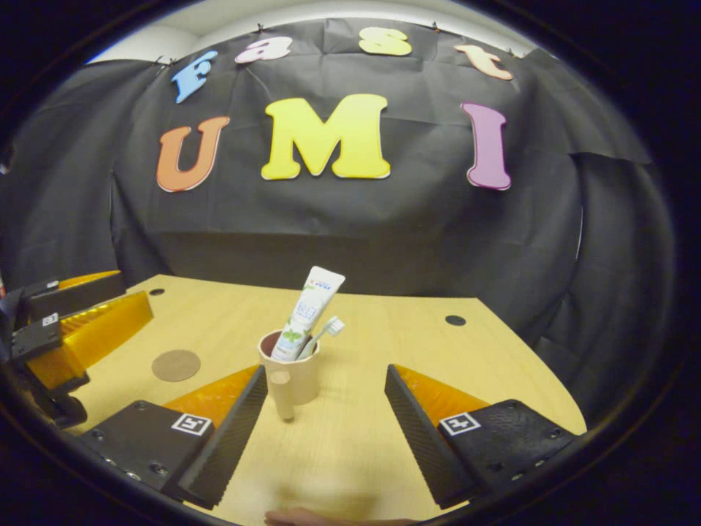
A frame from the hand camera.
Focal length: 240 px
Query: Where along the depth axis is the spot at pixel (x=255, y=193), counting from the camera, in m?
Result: The spot at pixel (x=255, y=193) sits about 0.591 m away.
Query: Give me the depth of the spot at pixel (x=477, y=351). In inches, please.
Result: I'd estimate 14.0 in.
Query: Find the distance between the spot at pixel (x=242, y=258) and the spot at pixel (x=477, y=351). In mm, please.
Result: Looks like 634 mm.
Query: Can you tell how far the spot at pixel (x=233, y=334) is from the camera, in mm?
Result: It's roughly 381 mm from the lens.
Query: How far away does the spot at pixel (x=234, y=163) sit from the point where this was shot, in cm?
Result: Depth: 58.6 cm.
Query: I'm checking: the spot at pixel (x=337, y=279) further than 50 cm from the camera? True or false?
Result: false
